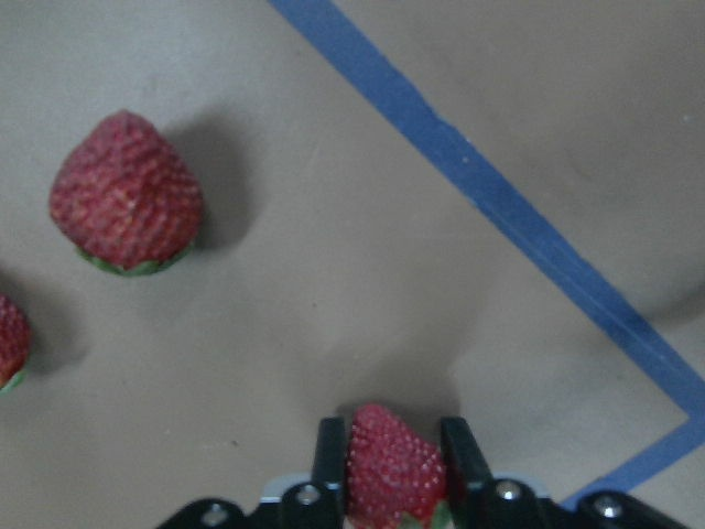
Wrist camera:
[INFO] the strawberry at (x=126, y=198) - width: 0.030 meters
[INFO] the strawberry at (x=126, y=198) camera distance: 0.105 meters
